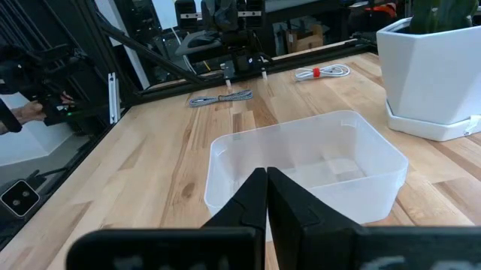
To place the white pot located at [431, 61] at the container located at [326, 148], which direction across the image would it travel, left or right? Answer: Left
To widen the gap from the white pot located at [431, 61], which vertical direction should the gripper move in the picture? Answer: Down
